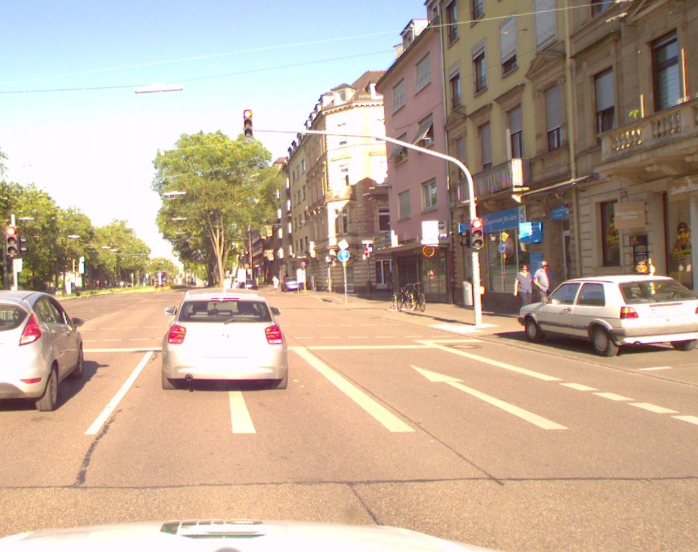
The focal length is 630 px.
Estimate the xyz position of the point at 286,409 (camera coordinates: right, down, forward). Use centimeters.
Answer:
(-81, 158, 757)

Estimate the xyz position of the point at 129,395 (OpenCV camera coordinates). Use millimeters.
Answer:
(-2922, 1566, 7875)

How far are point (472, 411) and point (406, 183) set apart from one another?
2938cm

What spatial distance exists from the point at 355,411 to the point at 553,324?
8004 millimetres

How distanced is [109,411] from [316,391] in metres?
2.98

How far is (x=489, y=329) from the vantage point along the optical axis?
60.3 ft

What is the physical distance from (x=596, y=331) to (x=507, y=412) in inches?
240

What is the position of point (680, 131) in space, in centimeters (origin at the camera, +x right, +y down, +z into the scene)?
(682, -306, 1565)

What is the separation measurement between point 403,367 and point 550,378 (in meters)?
2.22

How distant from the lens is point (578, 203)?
21169 millimetres

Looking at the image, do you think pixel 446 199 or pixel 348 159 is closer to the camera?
pixel 446 199

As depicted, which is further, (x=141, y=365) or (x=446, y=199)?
(x=446, y=199)

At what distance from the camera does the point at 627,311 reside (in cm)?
1232

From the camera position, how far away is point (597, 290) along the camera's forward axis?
45.0ft

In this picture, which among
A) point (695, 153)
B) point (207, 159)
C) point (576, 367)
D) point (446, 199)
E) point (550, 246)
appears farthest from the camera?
point (207, 159)

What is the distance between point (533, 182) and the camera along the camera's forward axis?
77.4 ft

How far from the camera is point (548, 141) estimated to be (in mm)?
22936

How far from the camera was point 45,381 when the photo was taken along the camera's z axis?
21.7 ft

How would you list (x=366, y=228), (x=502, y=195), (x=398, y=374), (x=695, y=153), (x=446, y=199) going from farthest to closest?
(x=366, y=228) → (x=446, y=199) → (x=502, y=195) → (x=695, y=153) → (x=398, y=374)

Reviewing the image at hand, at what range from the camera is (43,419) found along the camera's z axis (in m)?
6.48

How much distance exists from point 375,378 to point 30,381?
5321 mm

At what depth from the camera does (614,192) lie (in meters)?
19.7

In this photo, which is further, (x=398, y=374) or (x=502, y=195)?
(x=502, y=195)
